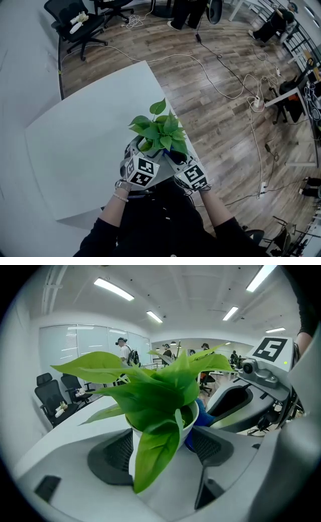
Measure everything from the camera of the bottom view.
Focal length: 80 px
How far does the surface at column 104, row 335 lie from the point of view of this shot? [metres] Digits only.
1.817
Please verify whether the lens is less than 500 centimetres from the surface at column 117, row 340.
Yes
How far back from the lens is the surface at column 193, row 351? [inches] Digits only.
68.8
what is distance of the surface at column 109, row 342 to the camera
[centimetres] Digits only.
204.8
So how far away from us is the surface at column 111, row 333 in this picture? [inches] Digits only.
79.3
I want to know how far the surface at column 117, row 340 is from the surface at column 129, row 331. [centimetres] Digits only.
92.5
